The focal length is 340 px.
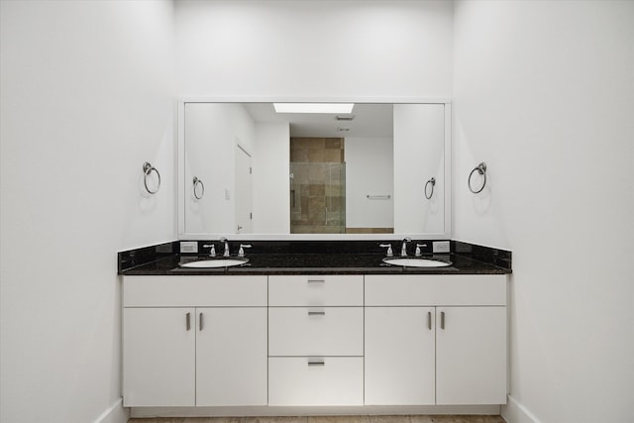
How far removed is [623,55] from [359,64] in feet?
5.19

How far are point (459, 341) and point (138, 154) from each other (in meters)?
2.13

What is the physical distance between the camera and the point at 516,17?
181cm

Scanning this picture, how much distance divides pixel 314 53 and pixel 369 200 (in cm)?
114

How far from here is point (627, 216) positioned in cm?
123

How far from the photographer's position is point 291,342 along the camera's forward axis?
1896 mm

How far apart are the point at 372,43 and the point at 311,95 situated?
0.59 m

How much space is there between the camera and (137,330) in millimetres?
1872

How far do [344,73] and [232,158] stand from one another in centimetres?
102

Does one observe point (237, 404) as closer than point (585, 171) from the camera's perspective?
No

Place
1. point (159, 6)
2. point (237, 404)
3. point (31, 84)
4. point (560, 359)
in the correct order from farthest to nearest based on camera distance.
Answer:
point (159, 6) → point (237, 404) → point (560, 359) → point (31, 84)

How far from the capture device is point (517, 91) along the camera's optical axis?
180 centimetres

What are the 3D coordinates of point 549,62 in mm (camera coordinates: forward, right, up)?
(1578, 1066, 682)

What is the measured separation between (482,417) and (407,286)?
34.7 inches

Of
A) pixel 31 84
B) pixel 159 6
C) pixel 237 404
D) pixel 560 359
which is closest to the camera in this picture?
pixel 31 84

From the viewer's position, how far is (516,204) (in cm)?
182

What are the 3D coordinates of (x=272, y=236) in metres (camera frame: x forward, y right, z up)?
(2.51, -0.32, -0.18)

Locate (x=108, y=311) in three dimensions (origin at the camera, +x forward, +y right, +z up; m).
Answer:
(1.77, -1.07, -0.51)

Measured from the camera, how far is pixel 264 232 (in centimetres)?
251

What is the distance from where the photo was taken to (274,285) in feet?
6.24

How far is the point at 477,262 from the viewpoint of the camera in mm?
2172

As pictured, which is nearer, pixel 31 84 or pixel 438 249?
pixel 31 84

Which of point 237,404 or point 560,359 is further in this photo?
point 237,404
